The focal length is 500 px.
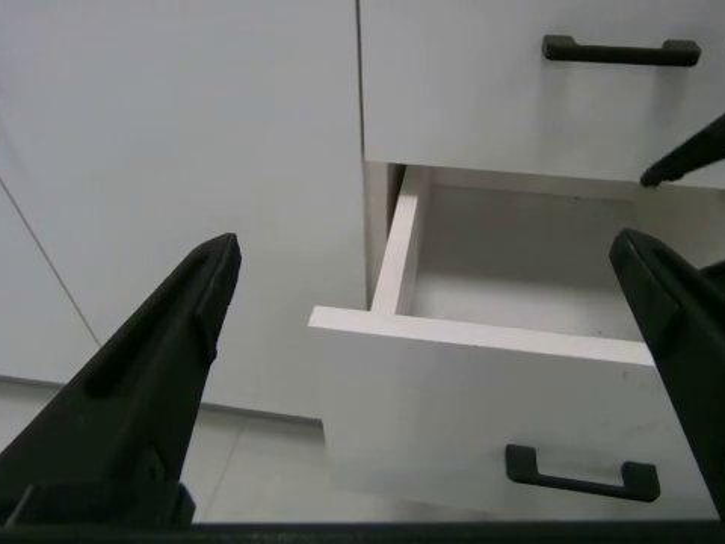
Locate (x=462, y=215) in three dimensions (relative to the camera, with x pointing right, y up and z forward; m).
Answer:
(0.131, 0.074, 0.637)

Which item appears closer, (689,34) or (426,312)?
(689,34)

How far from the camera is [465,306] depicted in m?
0.54

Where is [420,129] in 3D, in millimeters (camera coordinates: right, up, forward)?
(48, 116, 403)

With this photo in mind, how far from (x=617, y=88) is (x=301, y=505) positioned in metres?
0.64

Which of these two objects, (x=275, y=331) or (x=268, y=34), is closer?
(x=268, y=34)

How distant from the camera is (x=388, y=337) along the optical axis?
0.960ft

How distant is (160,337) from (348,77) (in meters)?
0.34

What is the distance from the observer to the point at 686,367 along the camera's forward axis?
9.6 cm

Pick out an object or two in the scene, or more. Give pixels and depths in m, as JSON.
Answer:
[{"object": "drawer", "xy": [487, 393], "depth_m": 0.312}, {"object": "black handle", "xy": [620, 52], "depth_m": 0.321}]

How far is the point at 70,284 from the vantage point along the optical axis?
0.61 meters

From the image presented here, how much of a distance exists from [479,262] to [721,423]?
1.661ft

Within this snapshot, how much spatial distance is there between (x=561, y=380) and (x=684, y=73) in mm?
241

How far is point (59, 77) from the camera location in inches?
17.12

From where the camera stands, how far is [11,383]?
877 millimetres

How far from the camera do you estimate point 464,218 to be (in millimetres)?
635

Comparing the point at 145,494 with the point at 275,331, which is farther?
the point at 275,331

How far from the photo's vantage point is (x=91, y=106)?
0.45 metres
